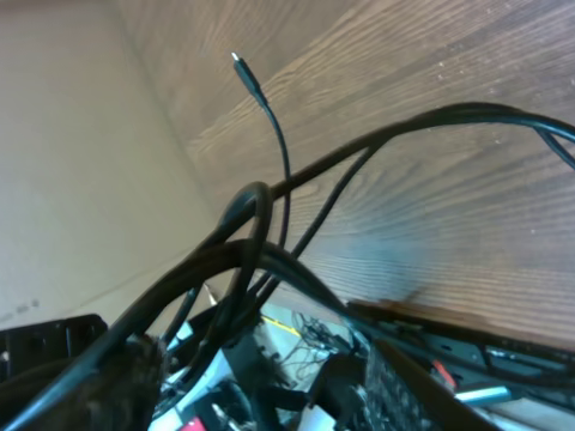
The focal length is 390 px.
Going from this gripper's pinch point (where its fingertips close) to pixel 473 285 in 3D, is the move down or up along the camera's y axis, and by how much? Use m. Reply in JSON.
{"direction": "down", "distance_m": 0.040}

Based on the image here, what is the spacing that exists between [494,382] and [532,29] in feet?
1.14

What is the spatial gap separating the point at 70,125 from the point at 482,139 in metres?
0.82

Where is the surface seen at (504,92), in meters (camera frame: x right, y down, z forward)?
(0.168, -0.095, 0.307)

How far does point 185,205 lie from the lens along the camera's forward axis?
0.95 m

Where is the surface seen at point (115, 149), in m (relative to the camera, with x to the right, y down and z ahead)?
(-0.395, -0.153, 0.874)

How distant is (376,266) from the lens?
53.9 centimetres

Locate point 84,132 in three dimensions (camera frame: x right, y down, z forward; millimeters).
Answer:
(-453, -186, 843)

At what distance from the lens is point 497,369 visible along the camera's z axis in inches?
16.39

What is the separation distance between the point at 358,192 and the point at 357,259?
11.6 centimetres

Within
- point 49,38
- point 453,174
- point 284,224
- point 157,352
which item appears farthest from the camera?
point 49,38

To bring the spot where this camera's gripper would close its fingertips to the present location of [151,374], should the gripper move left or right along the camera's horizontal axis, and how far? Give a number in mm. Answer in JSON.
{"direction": "left", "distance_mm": 23}

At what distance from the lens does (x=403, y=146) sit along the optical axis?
1.343 feet

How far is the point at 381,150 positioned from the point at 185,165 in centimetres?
63.0

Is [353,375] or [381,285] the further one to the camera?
[381,285]

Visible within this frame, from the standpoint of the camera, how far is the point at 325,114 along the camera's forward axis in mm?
481

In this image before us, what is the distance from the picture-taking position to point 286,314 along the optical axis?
0.90 meters

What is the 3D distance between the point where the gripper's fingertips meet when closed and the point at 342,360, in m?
0.39

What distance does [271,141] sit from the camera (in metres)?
0.60

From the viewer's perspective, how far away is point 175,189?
3.082 feet

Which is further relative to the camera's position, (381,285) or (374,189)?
(381,285)

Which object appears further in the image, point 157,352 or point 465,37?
point 465,37

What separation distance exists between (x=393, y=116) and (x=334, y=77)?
0.285 feet

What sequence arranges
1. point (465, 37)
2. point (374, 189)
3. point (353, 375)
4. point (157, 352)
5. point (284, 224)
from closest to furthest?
point (157, 352)
point (465, 37)
point (353, 375)
point (374, 189)
point (284, 224)

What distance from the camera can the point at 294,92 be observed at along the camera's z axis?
509mm

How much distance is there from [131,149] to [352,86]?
639mm

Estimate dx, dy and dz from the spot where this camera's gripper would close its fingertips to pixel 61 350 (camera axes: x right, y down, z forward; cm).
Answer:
(-11.5, 3.7, 10.5)
